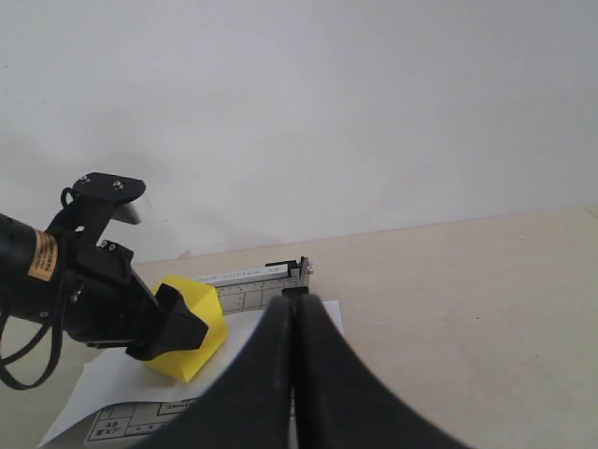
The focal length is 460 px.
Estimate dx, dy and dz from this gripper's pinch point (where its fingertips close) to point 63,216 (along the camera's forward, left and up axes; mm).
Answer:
(230, 174, 21)

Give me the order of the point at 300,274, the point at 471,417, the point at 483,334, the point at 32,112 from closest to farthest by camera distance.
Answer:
1. the point at 471,417
2. the point at 483,334
3. the point at 300,274
4. the point at 32,112

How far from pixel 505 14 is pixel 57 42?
56.0 centimetres

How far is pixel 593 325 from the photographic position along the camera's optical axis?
0.45m

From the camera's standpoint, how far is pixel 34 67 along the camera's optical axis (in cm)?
61.4

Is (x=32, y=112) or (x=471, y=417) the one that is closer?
(x=471, y=417)

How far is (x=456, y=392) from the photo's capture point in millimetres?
407

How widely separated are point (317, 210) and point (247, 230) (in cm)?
11.2

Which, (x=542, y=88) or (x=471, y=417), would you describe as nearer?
(x=471, y=417)

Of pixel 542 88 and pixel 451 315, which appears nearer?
pixel 451 315

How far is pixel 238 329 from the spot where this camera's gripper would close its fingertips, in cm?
37.1

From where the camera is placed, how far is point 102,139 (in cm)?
65.2

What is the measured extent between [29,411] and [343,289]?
1.180 feet

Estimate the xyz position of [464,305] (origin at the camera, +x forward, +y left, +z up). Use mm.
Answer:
(510, -187, -117)

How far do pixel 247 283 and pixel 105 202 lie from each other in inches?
9.61

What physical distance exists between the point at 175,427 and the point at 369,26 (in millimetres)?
576

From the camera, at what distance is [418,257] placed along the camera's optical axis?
613 millimetres

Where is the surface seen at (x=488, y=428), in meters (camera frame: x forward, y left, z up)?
(0.369, -0.153, -0.182)

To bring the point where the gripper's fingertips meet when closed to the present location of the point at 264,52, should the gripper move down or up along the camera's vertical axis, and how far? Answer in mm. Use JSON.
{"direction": "up", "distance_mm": 220}

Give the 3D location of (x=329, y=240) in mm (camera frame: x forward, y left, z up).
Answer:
(696, -53, -64)

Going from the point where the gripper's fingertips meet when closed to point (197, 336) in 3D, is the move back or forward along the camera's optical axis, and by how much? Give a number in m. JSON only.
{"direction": "forward", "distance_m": 0.287}

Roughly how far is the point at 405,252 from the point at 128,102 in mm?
427

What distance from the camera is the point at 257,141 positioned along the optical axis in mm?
643

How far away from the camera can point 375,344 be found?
0.48 meters

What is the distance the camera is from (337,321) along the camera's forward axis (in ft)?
1.68

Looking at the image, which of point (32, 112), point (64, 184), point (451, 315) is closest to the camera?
point (451, 315)

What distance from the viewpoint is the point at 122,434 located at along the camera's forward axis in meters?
0.38
